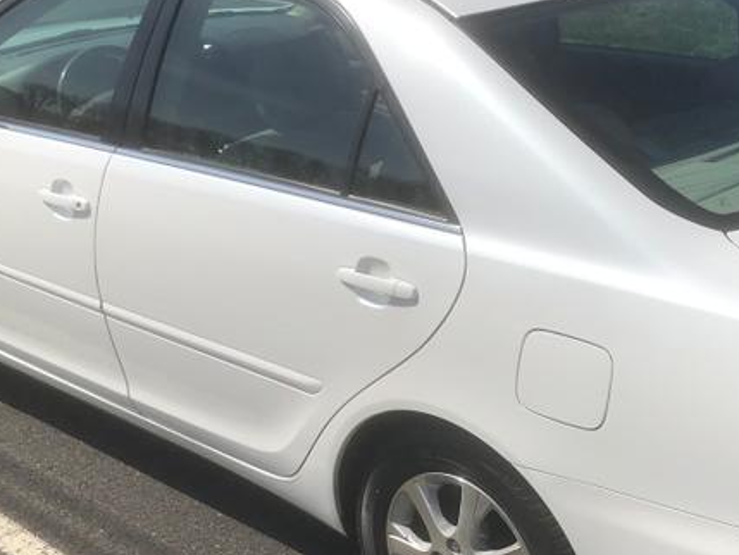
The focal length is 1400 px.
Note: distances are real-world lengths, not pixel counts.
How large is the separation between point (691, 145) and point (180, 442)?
5.52 feet

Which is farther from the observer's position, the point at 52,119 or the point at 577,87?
the point at 52,119

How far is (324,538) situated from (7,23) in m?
1.81

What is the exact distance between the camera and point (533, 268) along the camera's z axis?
2.77 m

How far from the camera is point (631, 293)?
2.61 meters

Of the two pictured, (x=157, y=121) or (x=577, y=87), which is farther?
(x=157, y=121)

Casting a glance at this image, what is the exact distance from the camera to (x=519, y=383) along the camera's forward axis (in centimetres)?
277

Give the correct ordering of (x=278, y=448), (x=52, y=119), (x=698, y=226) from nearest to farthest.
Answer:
(x=698, y=226) < (x=278, y=448) < (x=52, y=119)

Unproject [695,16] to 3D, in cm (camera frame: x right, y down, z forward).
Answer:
(82, -66, 354)

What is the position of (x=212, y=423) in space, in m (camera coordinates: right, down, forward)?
(-0.40, 0.38, 3.68)

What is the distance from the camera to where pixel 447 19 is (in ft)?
10.3

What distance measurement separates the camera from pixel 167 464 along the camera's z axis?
4.48 meters

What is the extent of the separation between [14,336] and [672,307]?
2.46m

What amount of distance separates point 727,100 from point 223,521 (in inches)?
75.6

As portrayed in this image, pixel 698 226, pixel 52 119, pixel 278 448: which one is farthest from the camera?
pixel 52 119

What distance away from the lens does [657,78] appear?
3.15 meters

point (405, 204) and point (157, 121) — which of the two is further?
point (157, 121)

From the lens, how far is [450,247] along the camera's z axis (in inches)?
115

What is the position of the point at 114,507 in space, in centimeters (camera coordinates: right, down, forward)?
(-76, 69, 424)

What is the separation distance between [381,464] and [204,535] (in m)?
1.03

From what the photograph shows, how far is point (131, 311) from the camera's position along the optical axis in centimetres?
379

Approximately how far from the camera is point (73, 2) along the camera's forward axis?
13.7 ft

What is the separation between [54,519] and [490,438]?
183 centimetres
